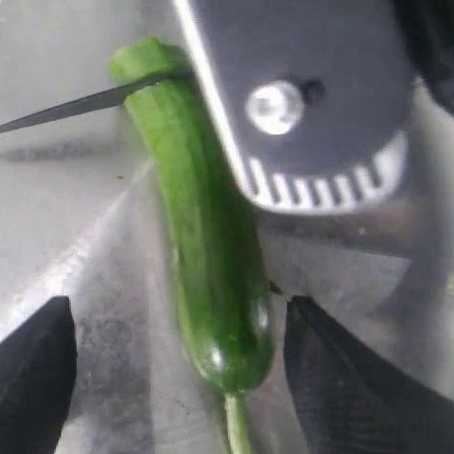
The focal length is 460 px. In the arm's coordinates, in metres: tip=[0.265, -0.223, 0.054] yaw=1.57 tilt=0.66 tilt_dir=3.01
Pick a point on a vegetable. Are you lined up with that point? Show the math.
Vegetable: pixel (205, 246)
Spot straight below the gripper: (172, 332)
Offset right in the image ≈ 0.006 m
Offset up in the image ≈ 0.021 m
Image right, in the arm's axes = (cos(yaw), sin(yaw)) = (cos(1.57), sin(1.57)) = (0.001, 1.000)
Image up, in the arm's axes = (-sin(yaw), cos(yaw)) = (-1.000, 0.001)
Move = offset right · image right + offset up · image up = 0.006 · (0.001, 1.000) + 0.021 · (-1.000, 0.001) = (-0.021, 0.006) m
Goal = tip + move = (0.265, -0.223) + (-0.021, 0.006) = (0.244, -0.217) m
Length of the move = √((-0.021)² + 0.006²) = 0.022 m
Lined up (within 0.02 m)? 0.022 ≥ 0.02, so no
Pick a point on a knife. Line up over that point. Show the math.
Knife: pixel (78, 106)
Spot straight below the gripper: (172, 332)
Offset right in the image ≈ -0.033 m
Offset up in the image ≈ 0.076 m
Image right, in the arm's axes = (cos(yaw), sin(yaw)) = (cos(1.57), sin(1.57)) = (0.001, 1.000)
Image up, in the arm's axes = (-sin(yaw), cos(yaw)) = (-1.000, 0.001)
Move = offset right · image right + offset up · image up = -0.033 · (0.001, 1.000) + 0.076 · (-1.000, 0.001) = (-0.076, -0.033) m
Goal = tip + move = (0.265, -0.223) + (-0.076, -0.033) = (0.189, -0.256) m
Length of the move = √((-0.076)² + (-0.033)²) = 0.083 m
Already lined up (within 0.02 m)? 0.083 ≥ 0.02, so no
